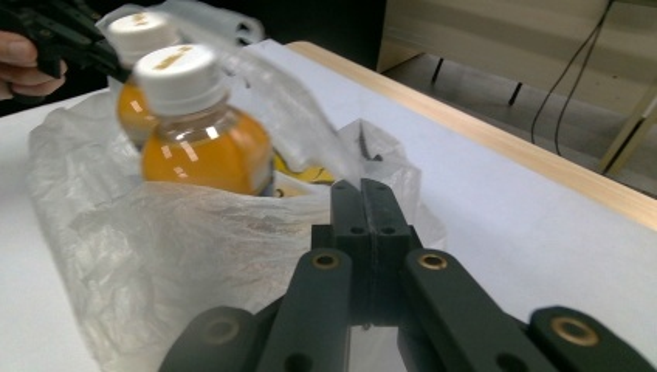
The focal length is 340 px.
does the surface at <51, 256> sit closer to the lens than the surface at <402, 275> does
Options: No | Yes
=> No
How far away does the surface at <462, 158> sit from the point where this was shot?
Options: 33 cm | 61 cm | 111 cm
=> 33 cm
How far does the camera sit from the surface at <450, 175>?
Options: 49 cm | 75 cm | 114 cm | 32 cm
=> 32 cm
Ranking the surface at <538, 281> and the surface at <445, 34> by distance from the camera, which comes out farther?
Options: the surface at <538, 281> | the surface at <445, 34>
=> the surface at <445, 34>
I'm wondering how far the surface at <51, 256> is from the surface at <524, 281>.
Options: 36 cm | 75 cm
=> 36 cm
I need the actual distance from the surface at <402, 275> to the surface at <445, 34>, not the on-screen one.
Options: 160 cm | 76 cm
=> 160 cm
